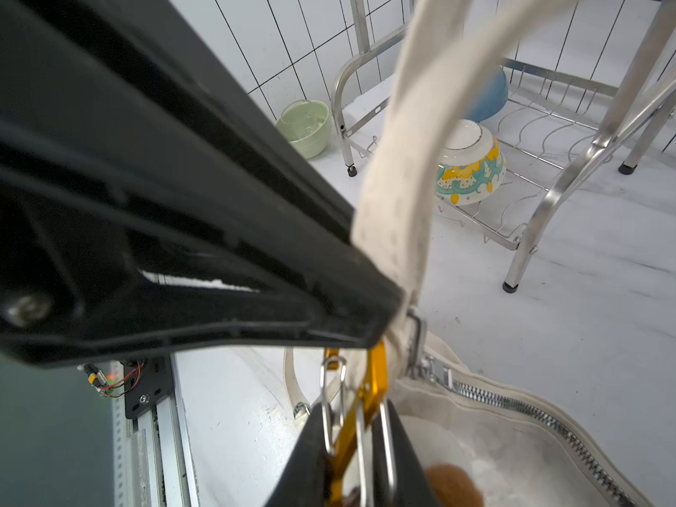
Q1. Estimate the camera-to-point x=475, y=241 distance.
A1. about 38.0 centimeters

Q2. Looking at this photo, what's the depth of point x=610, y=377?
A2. about 26.8 centimeters

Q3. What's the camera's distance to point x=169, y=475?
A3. about 36.4 centimeters

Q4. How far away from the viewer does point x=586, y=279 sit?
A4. about 31.5 centimeters

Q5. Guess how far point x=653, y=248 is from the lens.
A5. about 30.8 centimeters

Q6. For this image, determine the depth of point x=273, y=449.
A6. about 33.7 centimeters

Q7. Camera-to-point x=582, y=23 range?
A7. about 38.5 centimeters

